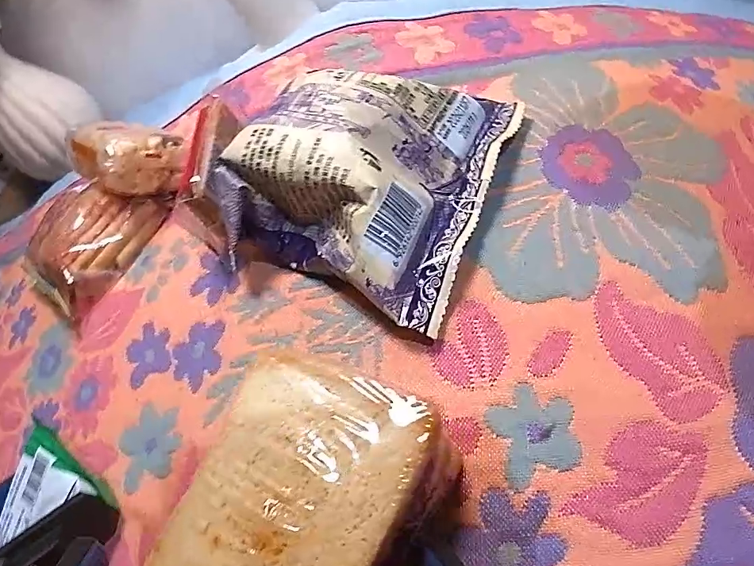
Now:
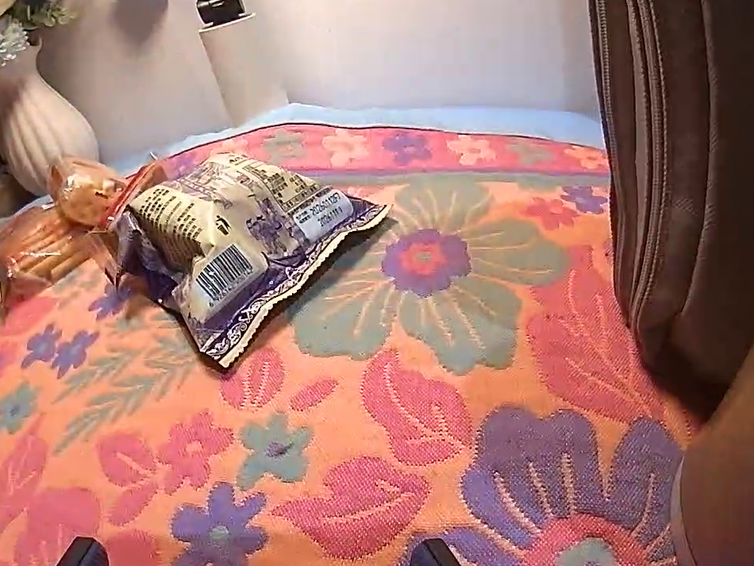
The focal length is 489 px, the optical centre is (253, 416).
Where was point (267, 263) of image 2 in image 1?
[431, 197]
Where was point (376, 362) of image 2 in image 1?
[601, 300]
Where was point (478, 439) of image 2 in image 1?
[732, 379]
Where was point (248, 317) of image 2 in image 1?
[437, 268]
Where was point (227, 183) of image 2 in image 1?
[350, 106]
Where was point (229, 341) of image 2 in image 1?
[426, 304]
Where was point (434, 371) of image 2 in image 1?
[663, 302]
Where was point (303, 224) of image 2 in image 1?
[447, 140]
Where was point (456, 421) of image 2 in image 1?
[707, 361]
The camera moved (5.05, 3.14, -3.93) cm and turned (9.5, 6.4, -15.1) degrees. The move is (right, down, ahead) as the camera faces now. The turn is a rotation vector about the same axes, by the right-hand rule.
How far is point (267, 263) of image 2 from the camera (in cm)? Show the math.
Match in image 1: (431, 197)
Lens distortion: too large to triangulate
Depth by eye ≈ 20.0 cm
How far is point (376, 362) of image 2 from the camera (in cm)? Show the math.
Match in image 1: (601, 300)
Lens distortion: too large to triangulate
Depth by eye ≈ 16.9 cm
